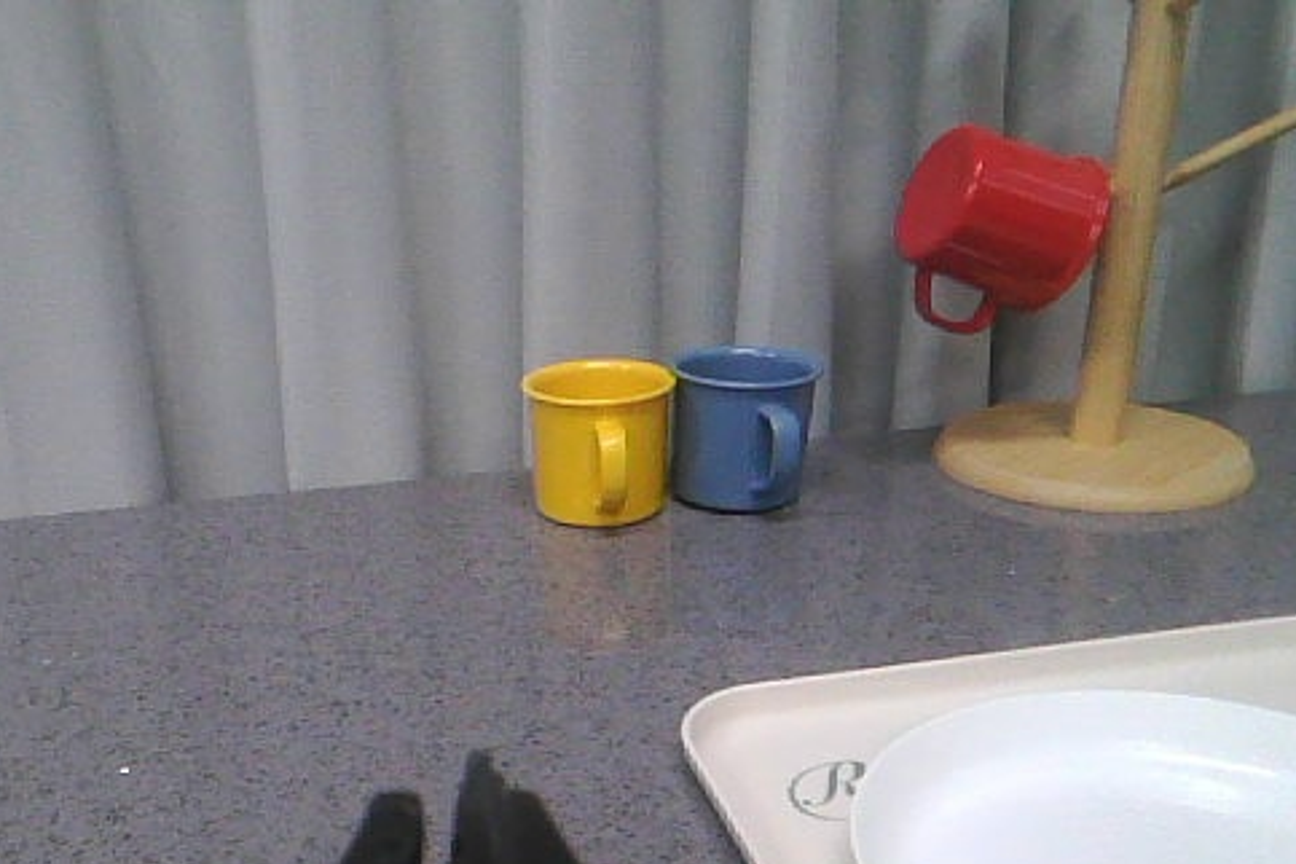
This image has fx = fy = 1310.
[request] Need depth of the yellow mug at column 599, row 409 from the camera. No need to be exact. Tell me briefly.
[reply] Roughly 63 cm.
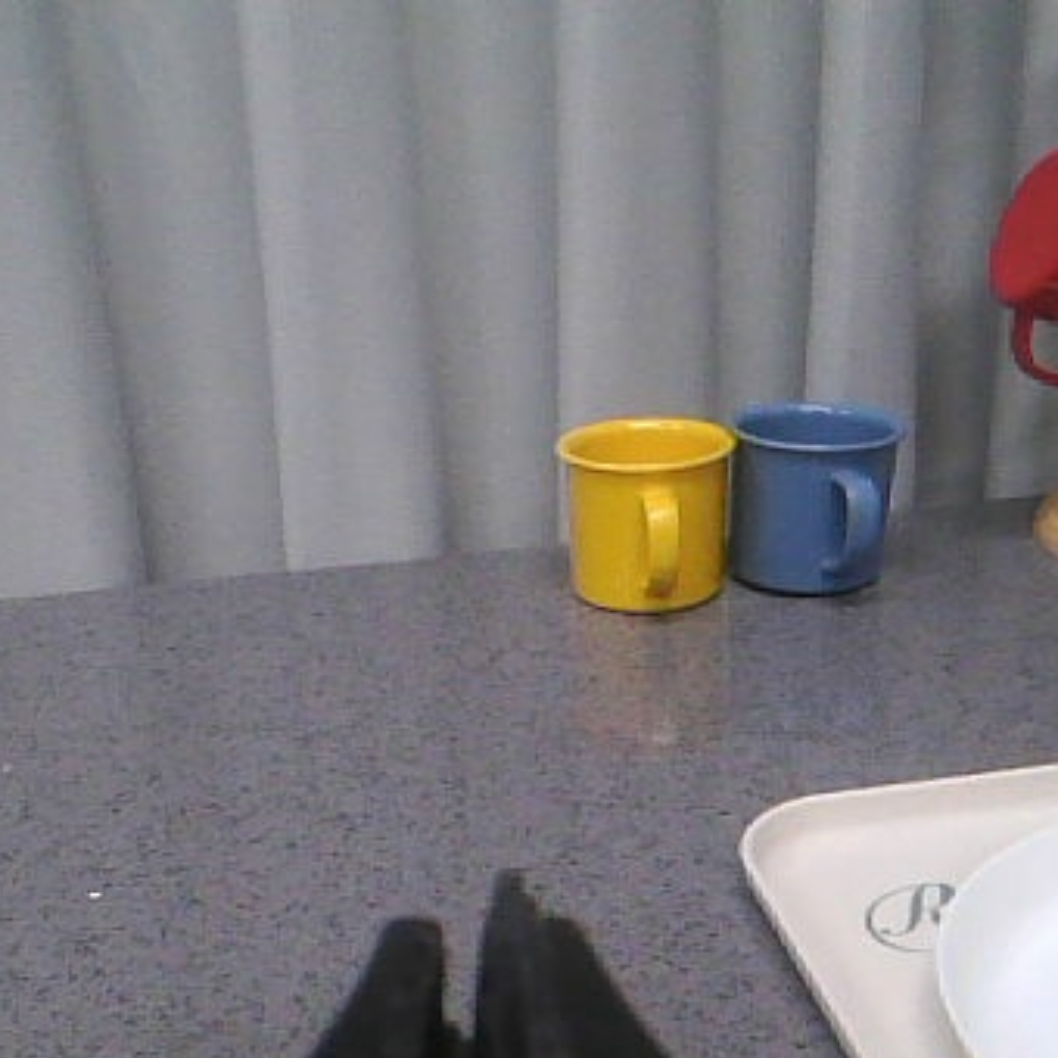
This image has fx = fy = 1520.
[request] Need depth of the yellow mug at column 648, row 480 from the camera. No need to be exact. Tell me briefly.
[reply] Roughly 63 cm.
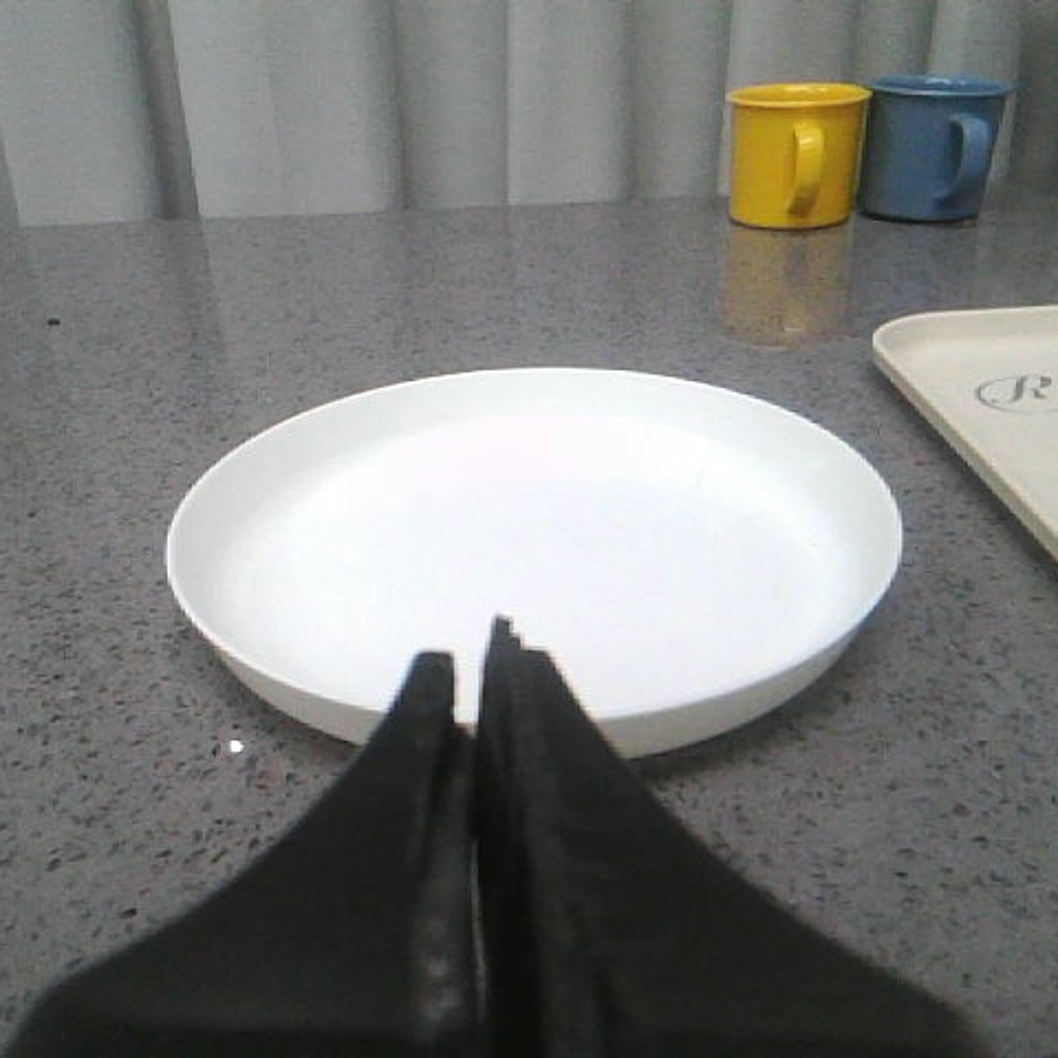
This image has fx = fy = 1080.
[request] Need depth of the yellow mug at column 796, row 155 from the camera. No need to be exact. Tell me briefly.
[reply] Roughly 57 cm.
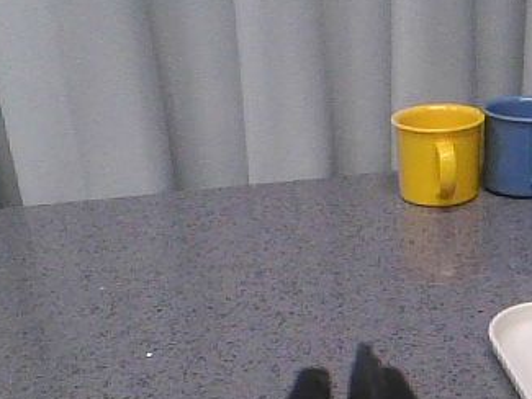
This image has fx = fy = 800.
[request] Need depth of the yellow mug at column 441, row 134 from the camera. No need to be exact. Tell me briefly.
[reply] Roughly 63 cm.
